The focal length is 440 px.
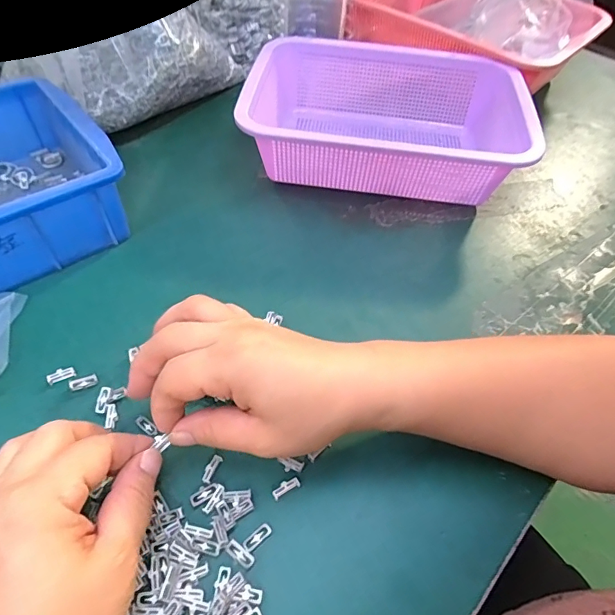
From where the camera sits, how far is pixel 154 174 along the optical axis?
1.415ft

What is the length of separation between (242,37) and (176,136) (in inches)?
6.58

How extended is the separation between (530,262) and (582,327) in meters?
0.071

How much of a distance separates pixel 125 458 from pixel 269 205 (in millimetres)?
265

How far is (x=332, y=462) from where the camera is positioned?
27.0 cm

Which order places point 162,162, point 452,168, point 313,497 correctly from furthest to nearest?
1. point 162,162
2. point 452,168
3. point 313,497

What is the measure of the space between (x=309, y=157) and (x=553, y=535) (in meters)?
0.474

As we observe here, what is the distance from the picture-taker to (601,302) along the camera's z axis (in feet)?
1.184

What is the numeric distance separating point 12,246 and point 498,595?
56.6cm

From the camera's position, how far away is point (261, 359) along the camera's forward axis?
207mm

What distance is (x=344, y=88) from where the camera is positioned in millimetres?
493

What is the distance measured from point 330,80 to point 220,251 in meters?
0.256

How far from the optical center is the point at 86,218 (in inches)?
13.26

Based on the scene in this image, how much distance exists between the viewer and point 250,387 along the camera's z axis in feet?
0.673

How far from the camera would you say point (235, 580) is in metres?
0.221

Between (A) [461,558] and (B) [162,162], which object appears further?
(B) [162,162]

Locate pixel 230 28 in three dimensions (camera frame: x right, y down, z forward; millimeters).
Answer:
(-94, -340, 535)

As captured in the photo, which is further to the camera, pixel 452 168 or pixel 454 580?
pixel 452 168

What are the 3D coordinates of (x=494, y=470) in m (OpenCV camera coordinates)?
(0.117, 0.102, 0.275)

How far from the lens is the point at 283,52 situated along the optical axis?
45.9 centimetres

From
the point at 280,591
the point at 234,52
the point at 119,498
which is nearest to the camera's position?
the point at 119,498

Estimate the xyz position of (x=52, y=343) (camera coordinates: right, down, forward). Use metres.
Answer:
(-0.181, 0.026, 0.312)

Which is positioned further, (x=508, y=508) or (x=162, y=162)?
(x=162, y=162)
